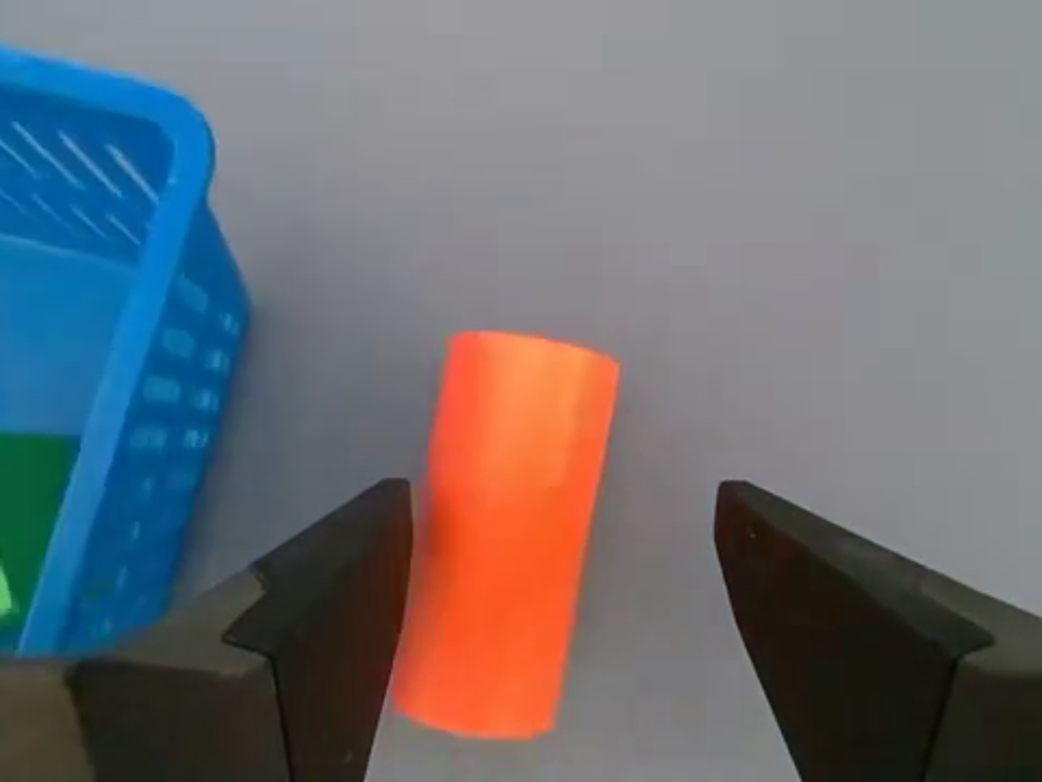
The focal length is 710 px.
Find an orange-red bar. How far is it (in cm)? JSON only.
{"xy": [528, 392], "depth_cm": 10.6}
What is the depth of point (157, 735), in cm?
4.3
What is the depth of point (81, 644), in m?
0.09
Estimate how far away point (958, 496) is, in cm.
13.2
